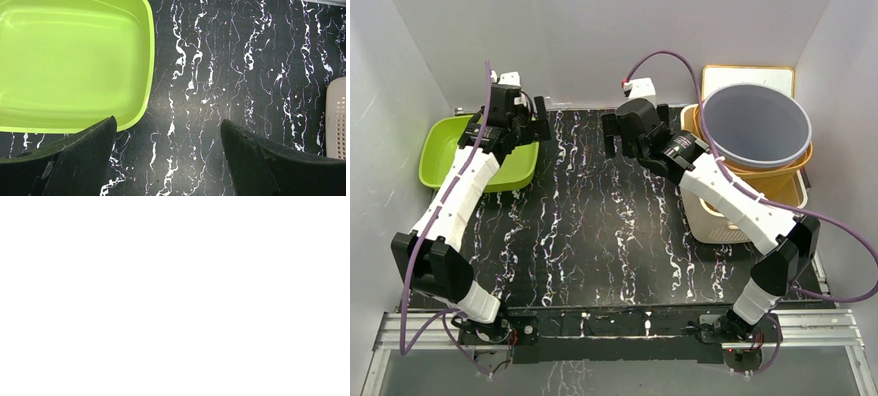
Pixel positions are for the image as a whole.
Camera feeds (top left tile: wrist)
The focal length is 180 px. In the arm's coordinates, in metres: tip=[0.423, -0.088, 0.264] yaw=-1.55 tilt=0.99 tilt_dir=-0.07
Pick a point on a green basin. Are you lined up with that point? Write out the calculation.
Green basin: pixel (73, 61)
Spot straight below the gripper: (154, 119)
Offset right in the image ≈ -0.177 m
Offset up in the image ≈ 0.127 m
Image right, in the arm's axes = (cos(yaw), sin(yaw)) = (cos(-1.55), sin(-1.55)) = (0.021, -1.000)
Image up, in the arm's axes = (-sin(yaw), cos(yaw)) = (1.000, 0.021)
Move = offset right × image right + offset up × image up = -0.177 × (0.021, -1.000) + 0.127 × (1.000, 0.021) = (0.123, 0.180) m
Goal = tip + move = (0.423, -0.088) + (0.123, 0.180) = (0.546, 0.092) m
Length of the move = √(0.123² + 0.180²) = 0.218 m
Lined up (within 0.02 m)? 0.218 ≥ 0.02, so no
